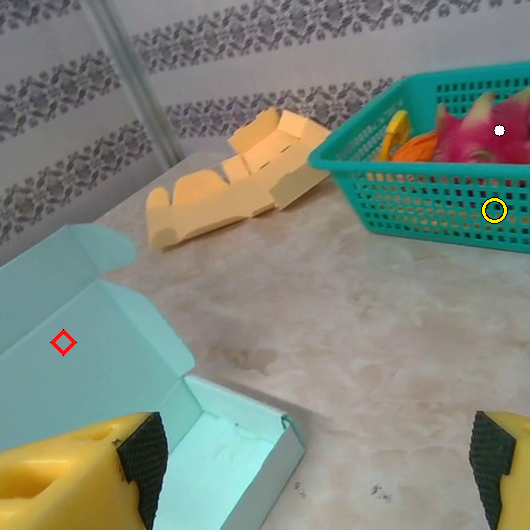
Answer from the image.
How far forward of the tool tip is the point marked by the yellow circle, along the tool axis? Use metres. 0.289
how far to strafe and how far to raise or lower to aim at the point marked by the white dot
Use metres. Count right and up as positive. [+0.172, +0.014]
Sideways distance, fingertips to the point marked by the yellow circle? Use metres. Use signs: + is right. +0.153
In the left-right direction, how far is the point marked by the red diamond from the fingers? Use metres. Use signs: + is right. -0.155
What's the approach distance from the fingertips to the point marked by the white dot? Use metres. 0.351
